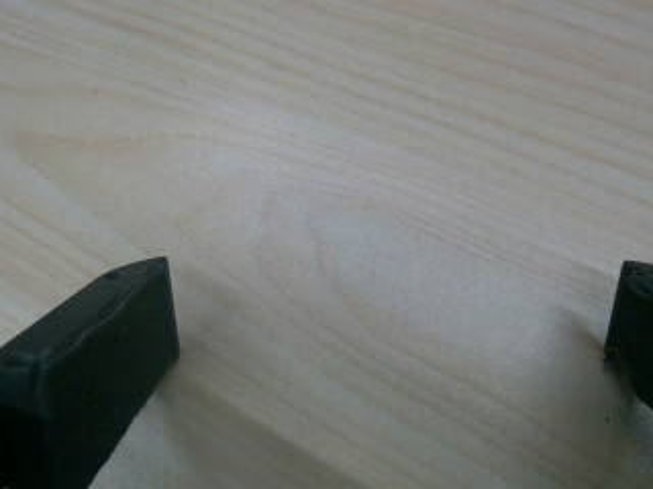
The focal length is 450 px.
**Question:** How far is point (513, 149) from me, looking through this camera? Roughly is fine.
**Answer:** 121 mm

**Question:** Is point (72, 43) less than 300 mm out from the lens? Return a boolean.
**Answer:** true

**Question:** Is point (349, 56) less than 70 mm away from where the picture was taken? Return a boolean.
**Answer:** false

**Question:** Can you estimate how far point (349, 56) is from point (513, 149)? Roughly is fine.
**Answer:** 59 mm

